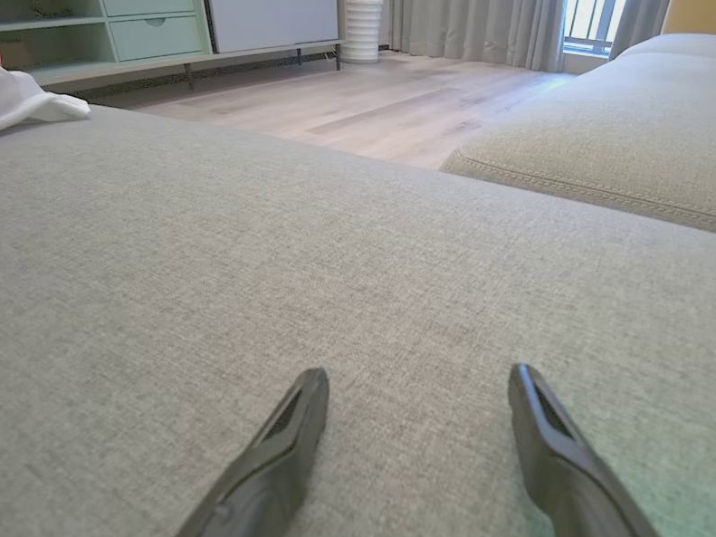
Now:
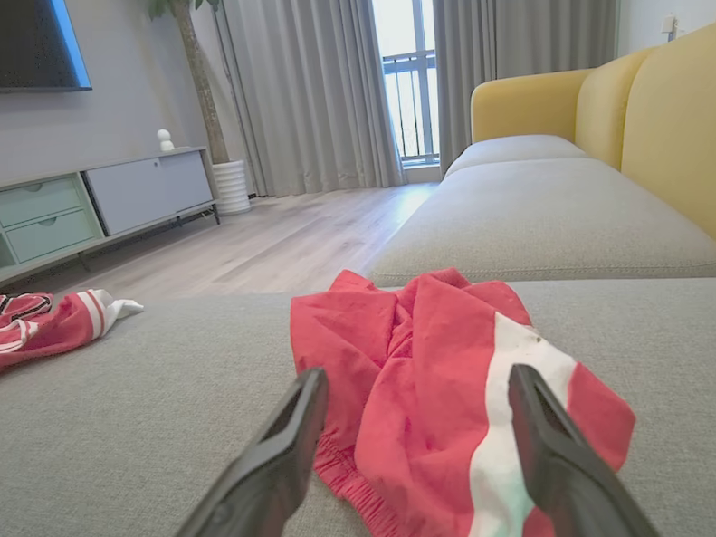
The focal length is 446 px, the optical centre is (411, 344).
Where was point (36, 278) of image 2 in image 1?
[142, 85]
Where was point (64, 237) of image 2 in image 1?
[170, 44]
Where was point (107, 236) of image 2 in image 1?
[215, 53]
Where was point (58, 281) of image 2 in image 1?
[157, 93]
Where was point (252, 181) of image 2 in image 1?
[389, 29]
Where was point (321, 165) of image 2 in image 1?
[469, 26]
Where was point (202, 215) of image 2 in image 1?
[324, 57]
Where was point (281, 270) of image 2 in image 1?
[381, 136]
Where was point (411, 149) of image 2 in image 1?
[580, 30]
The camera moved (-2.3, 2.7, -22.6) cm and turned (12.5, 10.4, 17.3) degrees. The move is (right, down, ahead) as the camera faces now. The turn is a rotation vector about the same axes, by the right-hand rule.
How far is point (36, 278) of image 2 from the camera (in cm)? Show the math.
Same point in image 1: (142, 85)
Lens distortion: too large to triangulate
Estimated depth ≈ 225.4 cm
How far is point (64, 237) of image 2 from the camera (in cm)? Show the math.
Same point in image 1: (170, 44)
Lens distortion: too large to triangulate
Estimated depth ≈ 202.0 cm
